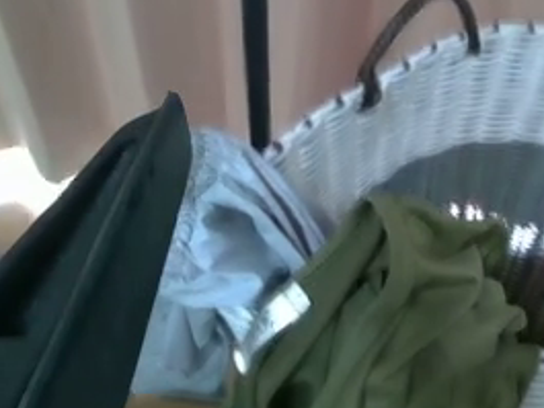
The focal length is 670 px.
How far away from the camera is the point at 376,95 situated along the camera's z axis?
51.3 cm

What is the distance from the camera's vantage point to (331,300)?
36.0 cm

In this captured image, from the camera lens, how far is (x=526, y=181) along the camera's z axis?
2.265ft

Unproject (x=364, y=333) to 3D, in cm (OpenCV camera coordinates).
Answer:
(4.8, 6.6, 34.2)

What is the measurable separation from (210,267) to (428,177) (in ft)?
1.026

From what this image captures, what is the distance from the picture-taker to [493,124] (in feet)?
2.077

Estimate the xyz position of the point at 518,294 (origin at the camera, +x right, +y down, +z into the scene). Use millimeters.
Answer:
(288, 107, 754)

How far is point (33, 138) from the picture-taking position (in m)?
1.031

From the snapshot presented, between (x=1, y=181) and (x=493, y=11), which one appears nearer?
(x=493, y=11)

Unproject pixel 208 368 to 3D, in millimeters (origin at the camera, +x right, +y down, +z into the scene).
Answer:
(-39, 107, 459)

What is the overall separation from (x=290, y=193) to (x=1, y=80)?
0.698 meters

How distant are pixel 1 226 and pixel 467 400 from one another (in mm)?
837

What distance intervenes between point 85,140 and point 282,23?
1.184 ft

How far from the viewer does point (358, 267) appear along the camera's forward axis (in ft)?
1.167

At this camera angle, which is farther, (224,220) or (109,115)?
(109,115)

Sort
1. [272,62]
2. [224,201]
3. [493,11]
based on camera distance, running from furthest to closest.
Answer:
[272,62] → [493,11] → [224,201]

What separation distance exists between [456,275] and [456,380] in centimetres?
5.3

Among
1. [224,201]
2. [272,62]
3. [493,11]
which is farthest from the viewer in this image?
[272,62]

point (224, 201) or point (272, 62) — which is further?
point (272, 62)

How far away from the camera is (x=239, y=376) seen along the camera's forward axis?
0.404m

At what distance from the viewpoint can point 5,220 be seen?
3.370ft

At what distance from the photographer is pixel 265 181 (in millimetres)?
401

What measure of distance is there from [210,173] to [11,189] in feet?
2.489
